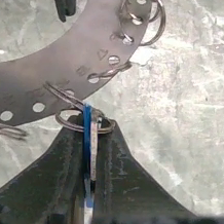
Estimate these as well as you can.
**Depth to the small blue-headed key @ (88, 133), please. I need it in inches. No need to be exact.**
The range from the camera to the small blue-headed key @ (88, 133) is 5 inches.

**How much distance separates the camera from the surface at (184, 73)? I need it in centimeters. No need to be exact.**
From the lens, the surface at (184, 73) is about 27 centimeters away.

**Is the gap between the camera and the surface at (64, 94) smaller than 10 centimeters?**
no

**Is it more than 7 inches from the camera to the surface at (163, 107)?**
yes

